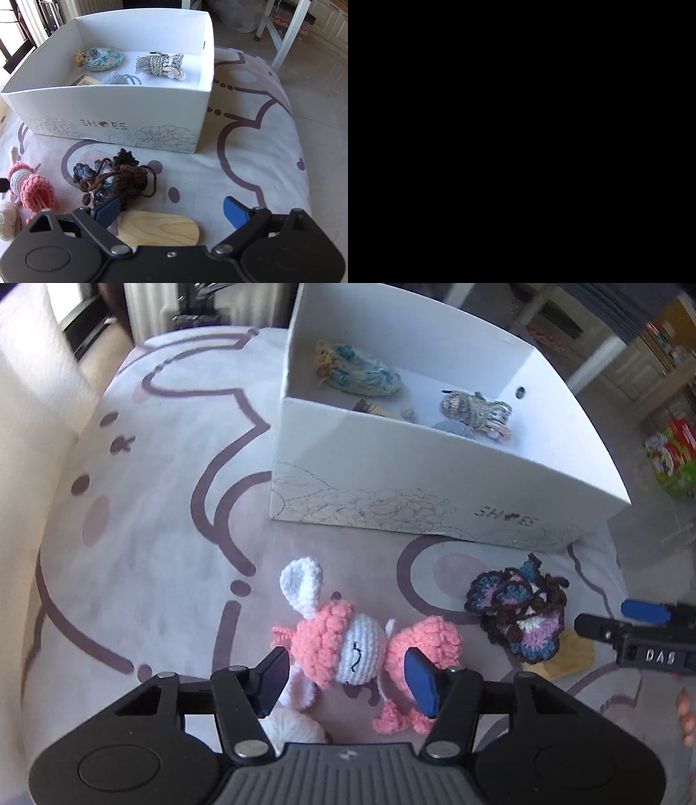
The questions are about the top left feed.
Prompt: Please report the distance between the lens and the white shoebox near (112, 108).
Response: 18 centimetres.

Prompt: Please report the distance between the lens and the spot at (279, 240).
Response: 5 centimetres.

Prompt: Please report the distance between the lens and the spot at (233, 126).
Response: 27 centimetres.

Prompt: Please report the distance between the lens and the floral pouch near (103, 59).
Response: 31 centimetres.

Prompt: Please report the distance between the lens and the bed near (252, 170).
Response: 24 centimetres.

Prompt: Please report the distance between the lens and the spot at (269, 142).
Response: 26 centimetres.

